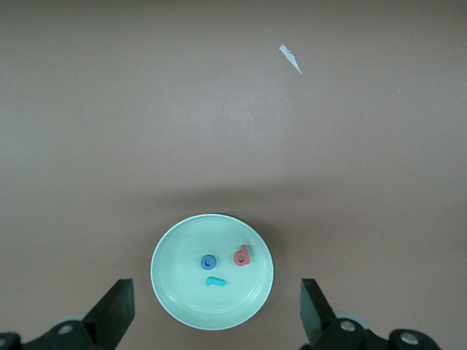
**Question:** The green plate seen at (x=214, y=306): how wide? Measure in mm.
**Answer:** approx. 195 mm

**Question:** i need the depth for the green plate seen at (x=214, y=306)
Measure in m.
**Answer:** approx. 0.480 m

